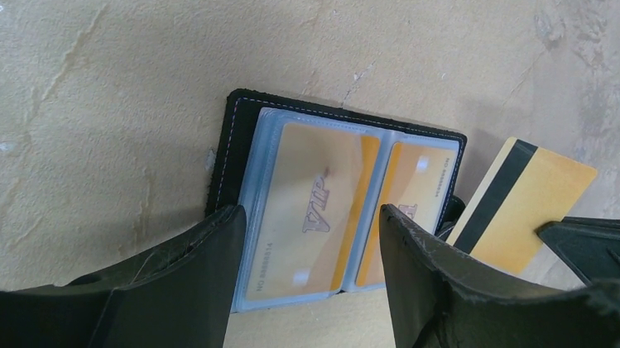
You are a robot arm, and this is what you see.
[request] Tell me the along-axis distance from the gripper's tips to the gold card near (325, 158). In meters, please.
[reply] About 0.030 m
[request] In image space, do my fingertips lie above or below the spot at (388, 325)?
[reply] Above
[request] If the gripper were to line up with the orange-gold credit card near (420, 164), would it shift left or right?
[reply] Right
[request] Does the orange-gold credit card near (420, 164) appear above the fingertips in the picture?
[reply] Yes
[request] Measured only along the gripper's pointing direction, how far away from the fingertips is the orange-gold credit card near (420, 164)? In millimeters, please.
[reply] About 50 mm
